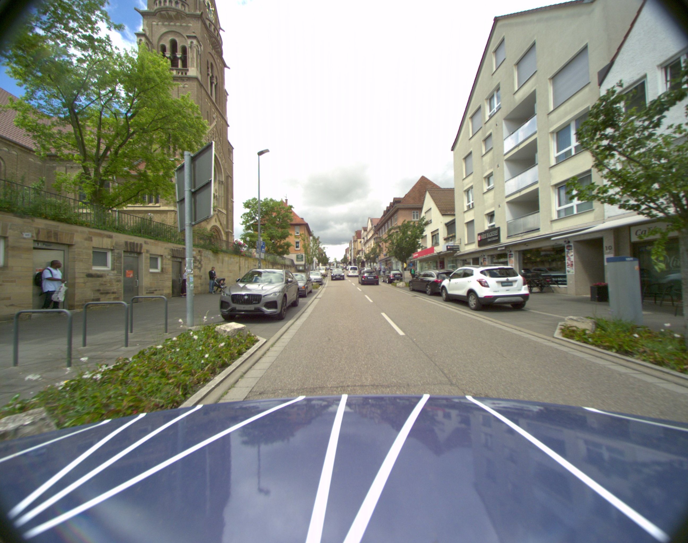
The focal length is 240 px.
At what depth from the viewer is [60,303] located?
7.91 metres

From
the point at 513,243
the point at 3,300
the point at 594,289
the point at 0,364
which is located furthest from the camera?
the point at 513,243

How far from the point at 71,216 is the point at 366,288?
1583 cm

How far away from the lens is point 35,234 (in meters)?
7.61

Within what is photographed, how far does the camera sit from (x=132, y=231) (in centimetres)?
1174

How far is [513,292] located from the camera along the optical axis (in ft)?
26.3

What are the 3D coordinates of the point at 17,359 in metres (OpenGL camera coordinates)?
(-6.29, -1.63, -4.63)

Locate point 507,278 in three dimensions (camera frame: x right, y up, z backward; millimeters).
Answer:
(5419, -156, -8099)

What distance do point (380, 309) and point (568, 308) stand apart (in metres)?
6.54

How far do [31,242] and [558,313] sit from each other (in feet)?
55.2

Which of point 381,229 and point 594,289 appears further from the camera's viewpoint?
point 381,229

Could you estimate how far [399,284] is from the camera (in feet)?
66.3

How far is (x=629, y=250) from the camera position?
9229 mm

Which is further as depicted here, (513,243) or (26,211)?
(513,243)

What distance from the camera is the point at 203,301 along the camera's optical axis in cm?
1233

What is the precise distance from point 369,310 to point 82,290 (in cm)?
1057

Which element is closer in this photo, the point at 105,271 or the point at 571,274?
the point at 105,271

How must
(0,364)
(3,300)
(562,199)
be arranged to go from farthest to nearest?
(562,199) → (3,300) → (0,364)

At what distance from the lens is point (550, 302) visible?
9953 mm

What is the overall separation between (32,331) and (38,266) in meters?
2.86

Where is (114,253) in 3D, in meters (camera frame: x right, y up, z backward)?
(-9.54, 0.86, -9.97)

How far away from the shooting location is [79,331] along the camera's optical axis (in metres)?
6.59

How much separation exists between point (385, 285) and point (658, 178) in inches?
751
